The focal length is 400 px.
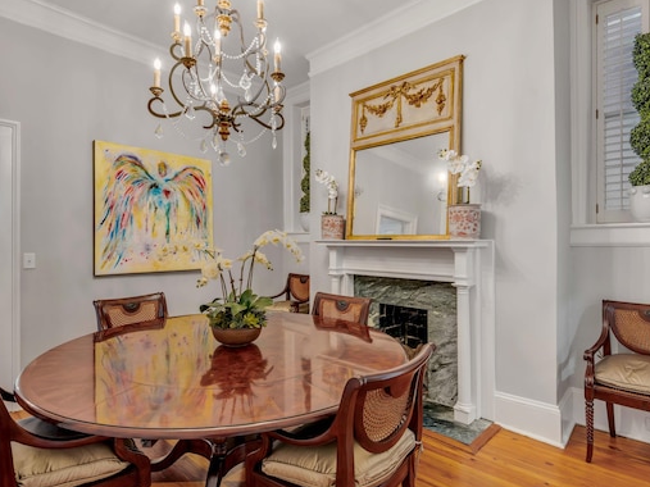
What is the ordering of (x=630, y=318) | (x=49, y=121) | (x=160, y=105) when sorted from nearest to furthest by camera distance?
(x=630, y=318)
(x=49, y=121)
(x=160, y=105)

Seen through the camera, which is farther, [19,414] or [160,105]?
[160,105]

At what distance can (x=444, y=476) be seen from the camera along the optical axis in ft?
7.01

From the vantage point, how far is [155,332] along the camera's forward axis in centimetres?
209

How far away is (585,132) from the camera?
2761 millimetres

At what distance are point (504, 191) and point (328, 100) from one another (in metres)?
1.85

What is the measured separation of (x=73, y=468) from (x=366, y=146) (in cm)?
286

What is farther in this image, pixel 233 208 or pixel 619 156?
pixel 233 208

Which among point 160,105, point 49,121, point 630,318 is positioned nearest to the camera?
point 630,318

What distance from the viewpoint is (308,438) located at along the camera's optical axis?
138 centimetres

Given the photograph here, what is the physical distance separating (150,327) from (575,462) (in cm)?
247

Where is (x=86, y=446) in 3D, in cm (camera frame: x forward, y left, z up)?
(134, 81, -69)

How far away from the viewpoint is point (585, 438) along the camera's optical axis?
2571 mm

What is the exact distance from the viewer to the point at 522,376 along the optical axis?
2.63m

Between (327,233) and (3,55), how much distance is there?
272 centimetres

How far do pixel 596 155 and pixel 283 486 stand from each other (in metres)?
2.83

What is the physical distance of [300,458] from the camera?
1.35m

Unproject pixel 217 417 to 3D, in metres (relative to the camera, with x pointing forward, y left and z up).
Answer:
(1.12, 0.30, -0.49)

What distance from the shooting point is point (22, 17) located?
2.80 m

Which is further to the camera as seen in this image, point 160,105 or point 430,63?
point 160,105

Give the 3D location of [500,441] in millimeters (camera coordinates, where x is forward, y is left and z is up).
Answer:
(2514, -1066, -1206)

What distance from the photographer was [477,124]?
2.79 meters

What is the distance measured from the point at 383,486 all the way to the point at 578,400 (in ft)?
6.63
